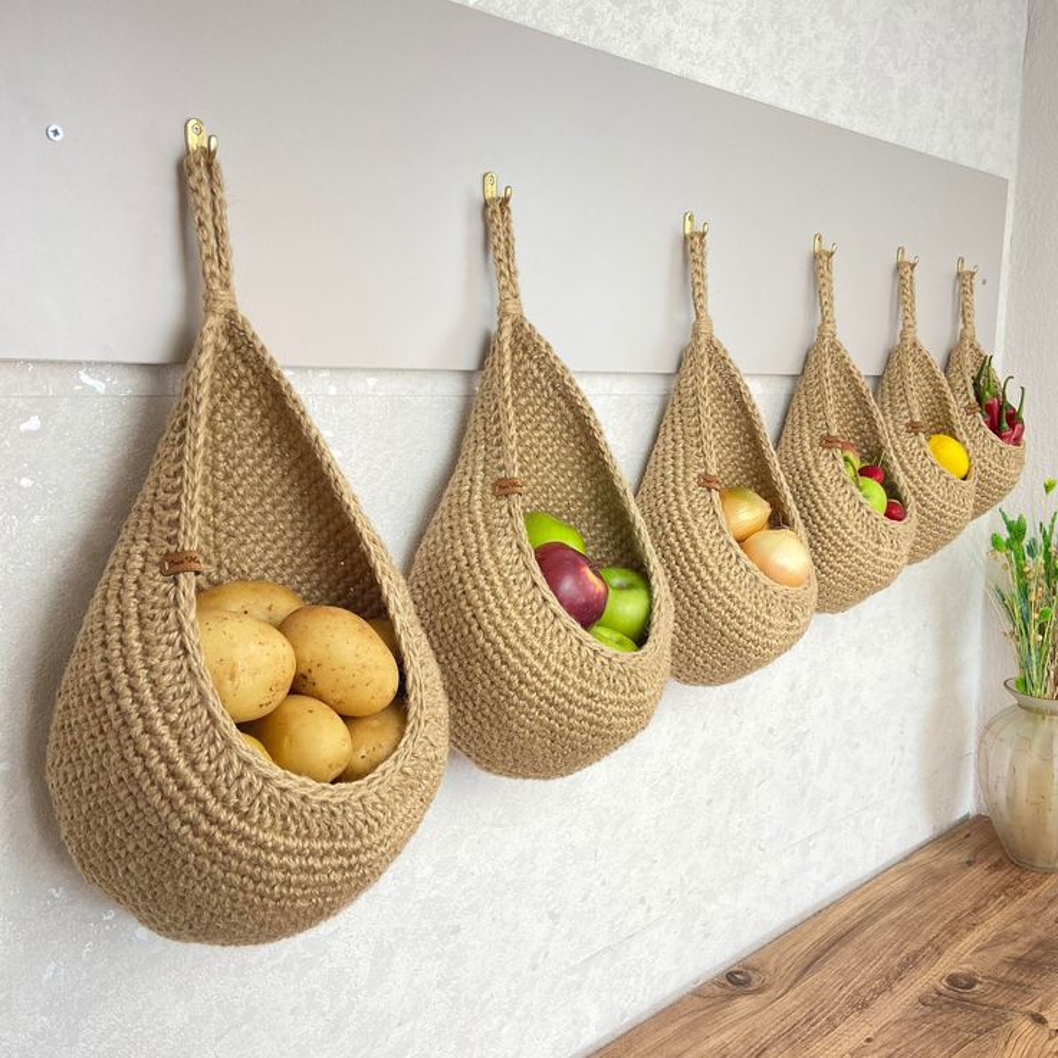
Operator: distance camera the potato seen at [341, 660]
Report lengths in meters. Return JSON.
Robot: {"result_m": 1.19}
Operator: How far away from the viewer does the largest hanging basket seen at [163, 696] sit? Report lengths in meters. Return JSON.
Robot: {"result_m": 1.12}
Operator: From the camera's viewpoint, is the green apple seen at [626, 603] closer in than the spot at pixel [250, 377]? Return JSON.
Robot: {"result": false}
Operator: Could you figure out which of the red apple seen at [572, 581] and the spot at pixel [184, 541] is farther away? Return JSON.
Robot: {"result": "red apple seen at [572, 581]"}
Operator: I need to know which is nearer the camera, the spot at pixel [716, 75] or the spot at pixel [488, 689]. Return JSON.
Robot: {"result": "spot at pixel [488, 689]"}
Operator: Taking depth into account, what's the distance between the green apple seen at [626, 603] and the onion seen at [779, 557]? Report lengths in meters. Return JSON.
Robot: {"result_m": 0.20}
